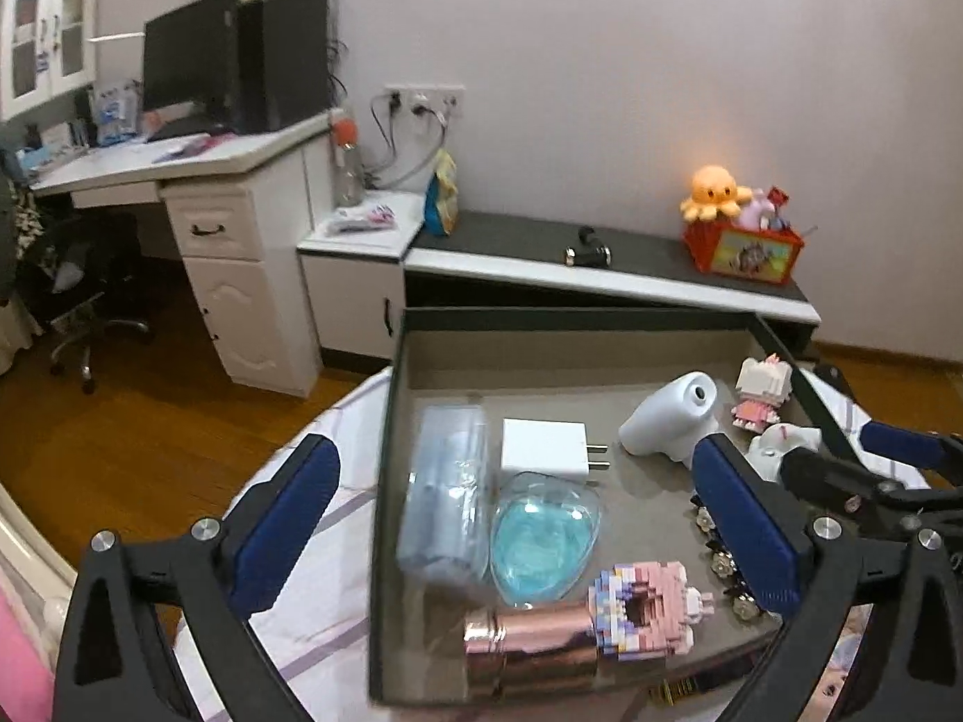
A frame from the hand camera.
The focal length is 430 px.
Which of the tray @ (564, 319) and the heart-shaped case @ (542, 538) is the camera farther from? The tray, by depth.
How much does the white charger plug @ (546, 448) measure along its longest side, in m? 0.049 metres, roughly.
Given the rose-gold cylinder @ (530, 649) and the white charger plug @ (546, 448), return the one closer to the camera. The rose-gold cylinder is closest.
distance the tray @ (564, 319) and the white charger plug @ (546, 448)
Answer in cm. Best guess: 9.6 centimetres.
